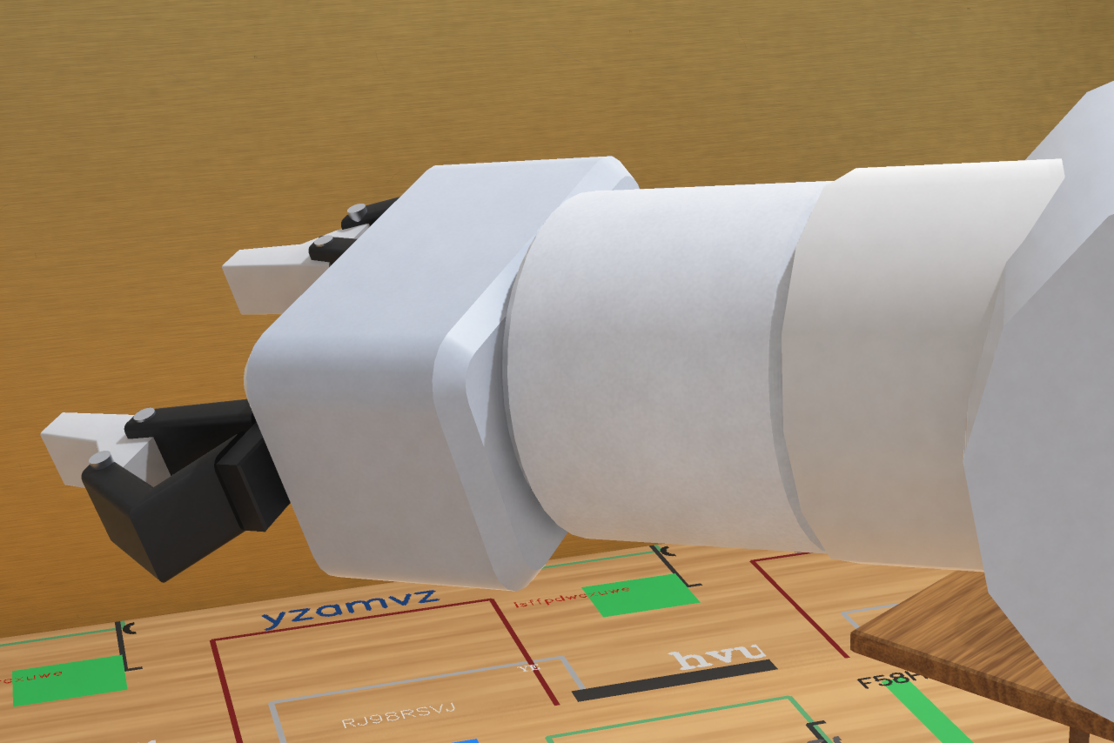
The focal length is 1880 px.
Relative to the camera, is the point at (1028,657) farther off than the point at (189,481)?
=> Yes
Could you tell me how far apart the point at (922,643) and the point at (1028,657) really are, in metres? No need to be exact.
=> 0.03 m
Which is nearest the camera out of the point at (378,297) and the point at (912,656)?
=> The point at (378,297)
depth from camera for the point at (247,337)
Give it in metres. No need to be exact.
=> 0.83 m
